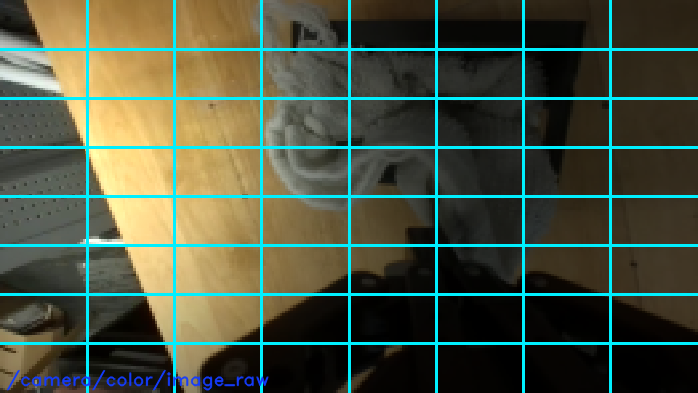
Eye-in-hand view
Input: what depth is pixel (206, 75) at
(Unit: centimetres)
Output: around 35.5 cm
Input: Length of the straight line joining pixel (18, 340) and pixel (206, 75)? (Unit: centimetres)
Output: around 166.3 cm
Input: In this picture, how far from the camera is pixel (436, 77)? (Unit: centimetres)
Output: around 21.0 cm
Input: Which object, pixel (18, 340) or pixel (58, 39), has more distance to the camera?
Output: pixel (18, 340)
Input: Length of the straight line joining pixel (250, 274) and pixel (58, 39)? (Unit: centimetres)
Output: around 28.6 cm
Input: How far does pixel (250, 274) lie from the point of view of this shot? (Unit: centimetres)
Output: around 39.4 cm
